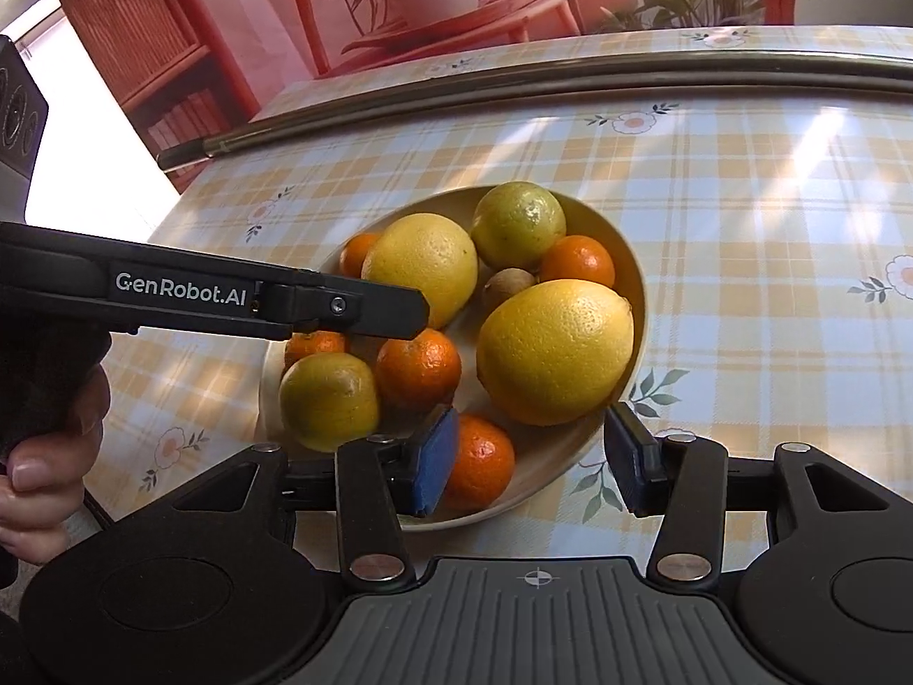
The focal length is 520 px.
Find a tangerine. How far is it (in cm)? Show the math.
Location: (576, 256)
Opposite edges: (544, 256), (613, 263)
Size in the image = sqrt((613 - 544)**2 + (263 - 256)**2) = 69 px
Actual size ~ 3.2 cm
Depth = focal length * actual size / size in the image = 520 * 3.2 / 69 = 24.1 cm
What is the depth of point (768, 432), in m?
0.190
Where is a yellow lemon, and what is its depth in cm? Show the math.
Location: (553, 354)
Opposite edges: (476, 352), (632, 352)
Size in the image = 632 - 476 = 156 px
Actual size ~ 5.8 cm
Depth = focal length * actual size / size in the image = 520 * 5.8 / 156 = 19.3 cm
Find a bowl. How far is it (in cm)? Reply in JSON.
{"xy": [549, 452], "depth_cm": 20.0}
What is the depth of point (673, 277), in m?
0.256
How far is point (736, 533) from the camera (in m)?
0.153
